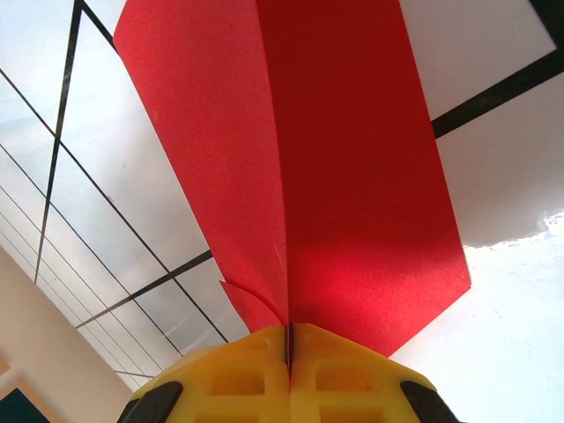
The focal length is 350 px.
- Next, the distance between the point at (309, 352) and the point at (181, 201).
[a] 3.9 inches
[b] 1.8 inches
- [a]
- Depth reading at the point at (162, 138)?
[a] 5.2 inches
[b] 9.8 inches
[c] 18.1 inches
- [a]
- dist the point at (156, 68) to the point at (150, 162)?
[a] 1.9 inches
[b] 11.7 inches
[c] 6.4 inches
[d] 3.5 inches
- [a]
- How distant is the point at (162, 138) from the point at (373, 126)?
[a] 6.7 inches
[b] 3.4 inches
[c] 13.1 inches
[d] 1.7 inches
- [b]
- What's the distance to the point at (309, 352) from the camera position?
[a] 1.7 inches
[b] 5.1 inches
[c] 8.8 inches
[d] 2.9 inches
- [d]
- Please tell me the depth of the point at (56, 330) as seen from the camera.
[a] 11.2 inches
[b] 23.9 inches
- [b]
- what depth is the point at (181, 201) at
[a] 6.0 inches
[b] 3.5 inches
[c] 2.0 inches
[d] 1.2 inches
- [a]
- Which is the far one, the point at (150, 162) or the point at (156, 68)?
[a] the point at (150, 162)
[b] the point at (156, 68)
- [a]
